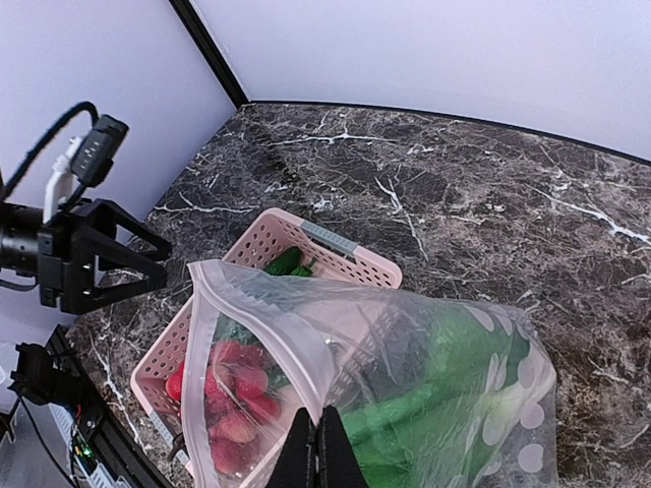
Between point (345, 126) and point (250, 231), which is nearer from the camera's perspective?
point (250, 231)

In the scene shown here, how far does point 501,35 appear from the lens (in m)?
0.393

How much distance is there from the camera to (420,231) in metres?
0.447

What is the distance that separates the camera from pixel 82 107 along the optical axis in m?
0.209

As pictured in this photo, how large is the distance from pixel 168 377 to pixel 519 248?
47.6 centimetres

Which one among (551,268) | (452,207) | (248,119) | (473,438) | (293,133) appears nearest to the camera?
(473,438)

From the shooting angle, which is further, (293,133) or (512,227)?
(293,133)

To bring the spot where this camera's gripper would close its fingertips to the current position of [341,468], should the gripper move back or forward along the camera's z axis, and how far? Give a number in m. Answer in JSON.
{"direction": "back", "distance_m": 0.030}

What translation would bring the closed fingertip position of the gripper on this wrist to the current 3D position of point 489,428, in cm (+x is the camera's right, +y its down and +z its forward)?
(14.2, 9.9, 14.0)

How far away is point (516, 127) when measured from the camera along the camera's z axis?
488 millimetres

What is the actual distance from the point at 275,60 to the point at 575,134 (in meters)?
0.616

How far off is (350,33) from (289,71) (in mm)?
202

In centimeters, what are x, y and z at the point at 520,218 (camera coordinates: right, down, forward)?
(26.7, -3.5, 40.2)

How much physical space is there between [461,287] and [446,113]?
0.352m

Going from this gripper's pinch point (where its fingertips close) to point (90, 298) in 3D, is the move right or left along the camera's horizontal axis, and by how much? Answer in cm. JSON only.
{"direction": "left", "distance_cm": 17.1}

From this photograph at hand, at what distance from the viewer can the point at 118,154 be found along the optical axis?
659mm

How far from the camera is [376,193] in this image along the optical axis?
0.509 meters

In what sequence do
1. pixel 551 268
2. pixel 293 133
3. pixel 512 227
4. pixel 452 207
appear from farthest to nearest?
pixel 293 133 → pixel 452 207 → pixel 512 227 → pixel 551 268

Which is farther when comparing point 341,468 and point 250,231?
point 250,231

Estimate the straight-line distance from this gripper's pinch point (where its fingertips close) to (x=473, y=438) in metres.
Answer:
0.207

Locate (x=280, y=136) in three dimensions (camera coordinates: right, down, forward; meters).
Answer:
(-0.073, -0.219, 0.685)

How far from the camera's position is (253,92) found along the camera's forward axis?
832 millimetres

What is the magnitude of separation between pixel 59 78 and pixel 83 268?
55.6 cm

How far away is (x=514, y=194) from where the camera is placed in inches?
16.68

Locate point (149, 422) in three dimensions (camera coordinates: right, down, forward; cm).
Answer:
(-24.1, 25.7, 41.9)

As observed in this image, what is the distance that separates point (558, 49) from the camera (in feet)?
1.157

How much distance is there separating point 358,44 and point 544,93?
1.085 ft
